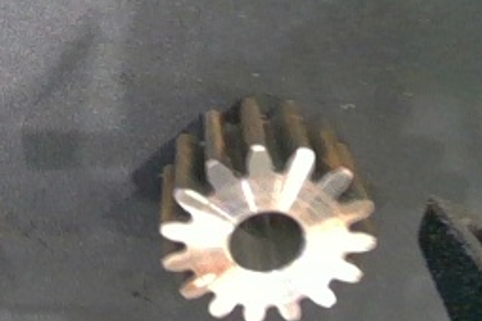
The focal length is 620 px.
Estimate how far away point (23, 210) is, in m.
0.147
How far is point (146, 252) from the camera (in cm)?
15.2
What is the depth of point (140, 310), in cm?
16.4
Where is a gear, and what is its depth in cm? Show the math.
Location: (271, 242)
Endpoints: (160, 216), (373, 204)
Span in the image = √((373 - 160)² + (216 - 204)²) = 213 px
Real span ≈ 4.0 cm
Distance = focal length · real span / span in the image = 620 · 4.0 / 213 = 11.6 cm
